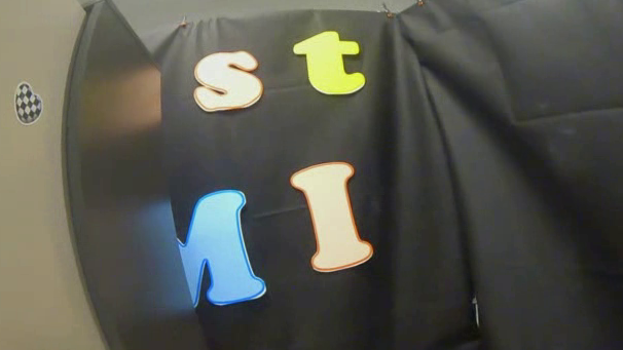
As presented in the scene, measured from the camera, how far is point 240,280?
195 millimetres

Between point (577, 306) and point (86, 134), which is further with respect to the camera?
point (577, 306)

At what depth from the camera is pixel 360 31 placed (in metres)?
0.264

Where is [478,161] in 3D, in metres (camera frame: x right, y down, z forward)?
(0.106, -0.015, 0.193)

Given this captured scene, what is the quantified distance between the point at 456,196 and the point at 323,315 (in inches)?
5.13

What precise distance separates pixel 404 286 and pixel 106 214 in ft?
0.636

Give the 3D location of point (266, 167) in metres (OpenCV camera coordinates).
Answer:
(-0.030, -0.006, 0.218)

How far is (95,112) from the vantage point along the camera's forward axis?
0.088m

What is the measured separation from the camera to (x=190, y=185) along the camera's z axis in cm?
20.4

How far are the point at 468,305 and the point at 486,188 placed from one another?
97 millimetres

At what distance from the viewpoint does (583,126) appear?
13.0 cm

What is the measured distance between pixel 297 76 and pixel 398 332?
22.9cm

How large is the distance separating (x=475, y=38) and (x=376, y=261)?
195mm

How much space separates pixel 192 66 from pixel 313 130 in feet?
0.355

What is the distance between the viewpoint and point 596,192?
0.407 ft

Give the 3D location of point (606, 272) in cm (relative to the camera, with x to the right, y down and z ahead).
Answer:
(15.6, 4.5, 11.5)

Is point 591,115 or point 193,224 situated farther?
point 193,224

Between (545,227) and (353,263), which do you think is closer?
(545,227)

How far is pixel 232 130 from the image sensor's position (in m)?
0.221

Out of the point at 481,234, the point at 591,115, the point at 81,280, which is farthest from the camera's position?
the point at 481,234

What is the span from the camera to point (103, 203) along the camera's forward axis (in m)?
0.087

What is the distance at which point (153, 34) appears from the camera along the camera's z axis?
22.0 cm

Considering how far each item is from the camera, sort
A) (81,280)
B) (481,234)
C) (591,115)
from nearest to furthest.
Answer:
(81,280), (591,115), (481,234)
